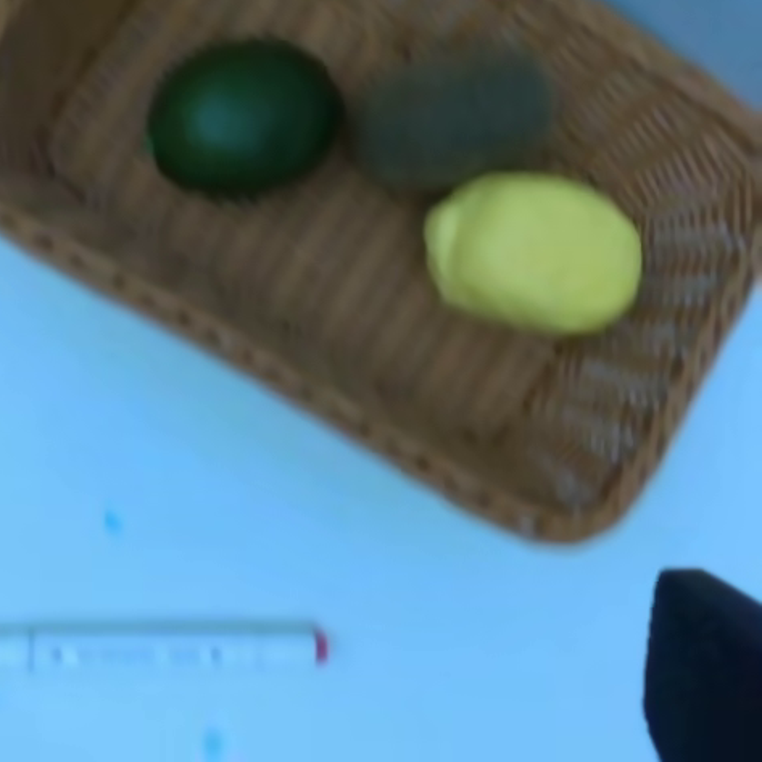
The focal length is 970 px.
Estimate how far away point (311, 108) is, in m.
0.371
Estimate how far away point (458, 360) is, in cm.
42.9
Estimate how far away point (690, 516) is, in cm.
47.2
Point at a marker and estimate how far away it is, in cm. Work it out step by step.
Location: (91, 645)
Edge pixels: (129, 624), (129, 669)
Apparent size = 669 − 624 = 45 px
Actual size ≈ 1.8 cm
Distance from the camera = focal length × actual size / apparent size = 970 × 1.8 / 45 = 38.8 cm
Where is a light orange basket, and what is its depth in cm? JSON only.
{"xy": [542, 432], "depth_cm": 41.1}
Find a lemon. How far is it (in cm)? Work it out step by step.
Location: (534, 253)
Edge pixels: (425, 223), (639, 277)
Apparent size = √((639 − 425)² + (277 − 223)²) = 221 px
Actual size ≈ 8.3 cm
Distance from the camera = focal length × actual size / apparent size = 970 × 8.3 / 221 = 36.4 cm
